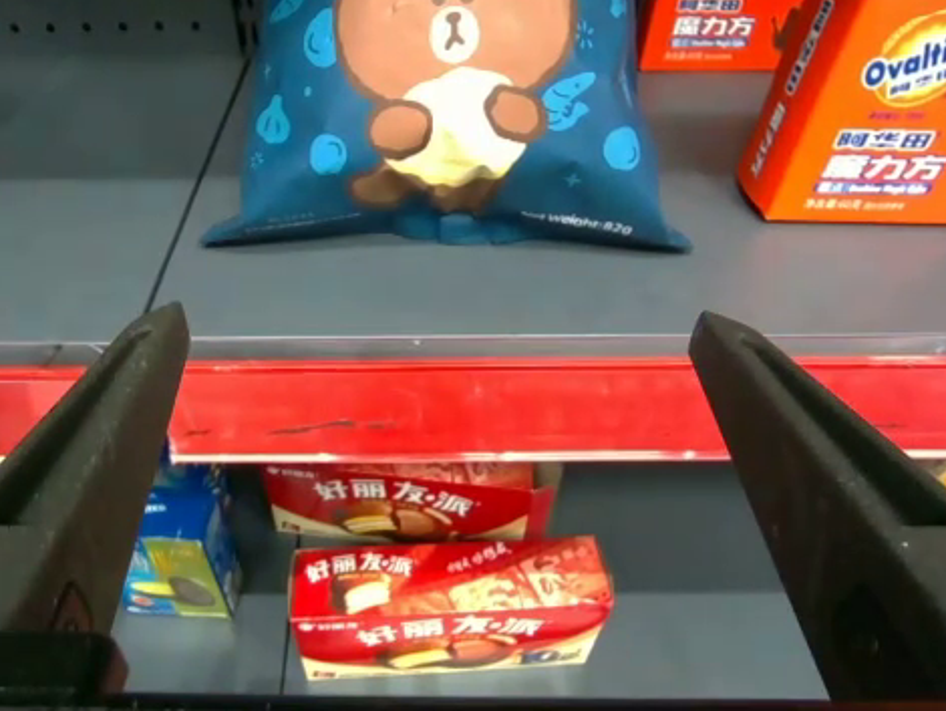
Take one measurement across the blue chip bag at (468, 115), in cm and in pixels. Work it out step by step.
Real span ≈ 15.1 cm
Opposite edges: (252, 113), (640, 118)
Span in pixels = √((640 − 252)² + (118 − 113)²) = 388 px
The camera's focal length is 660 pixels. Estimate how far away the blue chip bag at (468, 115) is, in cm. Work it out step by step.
Distance = focal length × real span / span in pixels = 660 × 15.1 / 388 = 25.7 cm
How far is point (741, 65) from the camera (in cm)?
42.2
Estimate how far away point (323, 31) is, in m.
0.23
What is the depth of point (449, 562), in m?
0.51
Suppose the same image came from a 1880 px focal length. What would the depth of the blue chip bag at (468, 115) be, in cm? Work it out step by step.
Distance = focal length × real span / span in pixels = 1880 × 15.1 / 388 = 73.2 cm
